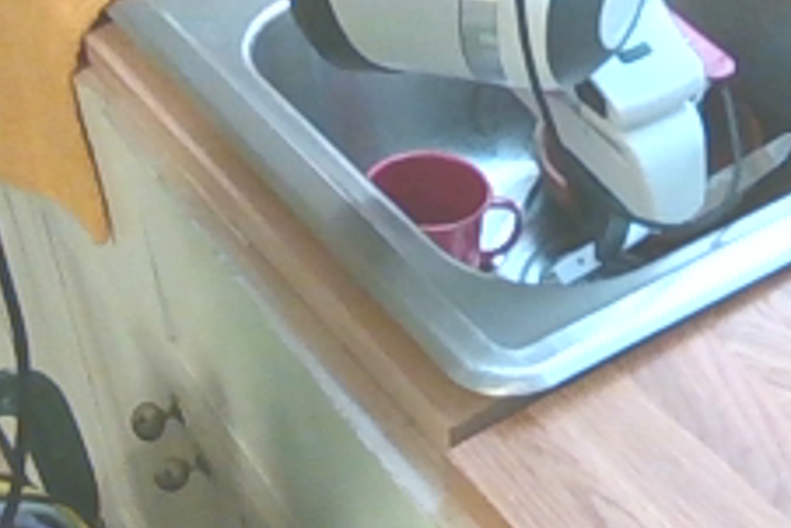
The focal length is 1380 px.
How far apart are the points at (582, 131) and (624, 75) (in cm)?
8.5
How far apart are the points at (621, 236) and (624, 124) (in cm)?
17.3
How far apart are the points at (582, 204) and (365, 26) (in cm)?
25.8
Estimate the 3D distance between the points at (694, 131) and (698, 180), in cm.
3.1
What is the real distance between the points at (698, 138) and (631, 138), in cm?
4.1
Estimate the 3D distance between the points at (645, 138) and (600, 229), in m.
0.146
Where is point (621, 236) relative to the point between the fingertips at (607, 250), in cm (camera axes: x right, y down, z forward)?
0.9, -1.1, -2.8
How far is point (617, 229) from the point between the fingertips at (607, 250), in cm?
4.0
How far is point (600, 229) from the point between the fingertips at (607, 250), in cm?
4.1
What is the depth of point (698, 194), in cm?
81.9
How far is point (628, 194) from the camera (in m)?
0.835
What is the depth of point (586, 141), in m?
0.862
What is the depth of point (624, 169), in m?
0.826
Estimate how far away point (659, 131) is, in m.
0.793
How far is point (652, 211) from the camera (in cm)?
80.8
